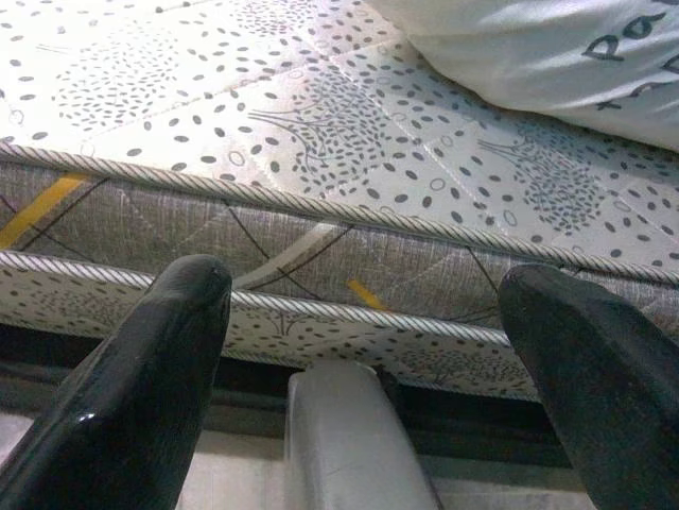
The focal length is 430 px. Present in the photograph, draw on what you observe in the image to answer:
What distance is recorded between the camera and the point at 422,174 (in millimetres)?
276

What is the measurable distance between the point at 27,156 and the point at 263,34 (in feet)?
0.61

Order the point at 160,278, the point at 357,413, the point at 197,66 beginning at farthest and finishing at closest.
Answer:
the point at 197,66
the point at 357,413
the point at 160,278

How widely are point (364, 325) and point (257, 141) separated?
14.4 centimetres

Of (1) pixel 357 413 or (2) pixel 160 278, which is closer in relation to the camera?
(2) pixel 160 278

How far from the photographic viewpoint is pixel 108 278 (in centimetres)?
26.7

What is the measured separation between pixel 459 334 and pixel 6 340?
1.284 feet

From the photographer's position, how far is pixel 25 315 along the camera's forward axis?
35.7cm

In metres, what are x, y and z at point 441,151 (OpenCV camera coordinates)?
(0.065, -0.071, 0.289)

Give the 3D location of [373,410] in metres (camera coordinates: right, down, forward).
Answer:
(0.016, 0.087, 0.243)

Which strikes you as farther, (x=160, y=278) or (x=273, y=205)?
(x=273, y=205)

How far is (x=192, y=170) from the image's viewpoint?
9.77 inches

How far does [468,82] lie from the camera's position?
294 mm

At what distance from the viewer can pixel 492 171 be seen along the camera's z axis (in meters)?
0.29

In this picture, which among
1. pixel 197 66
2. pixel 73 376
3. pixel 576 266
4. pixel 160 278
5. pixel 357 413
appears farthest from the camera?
pixel 197 66

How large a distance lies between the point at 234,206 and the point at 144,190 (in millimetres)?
51

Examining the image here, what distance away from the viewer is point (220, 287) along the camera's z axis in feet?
0.29

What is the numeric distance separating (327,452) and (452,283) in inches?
4.78

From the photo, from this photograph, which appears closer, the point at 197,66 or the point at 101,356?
the point at 101,356

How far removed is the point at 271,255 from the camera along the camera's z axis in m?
0.26

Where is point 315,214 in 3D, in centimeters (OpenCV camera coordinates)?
(-1.7, -2.5, 24.9)

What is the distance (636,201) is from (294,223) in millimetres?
240

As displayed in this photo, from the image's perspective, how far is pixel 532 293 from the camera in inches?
3.49
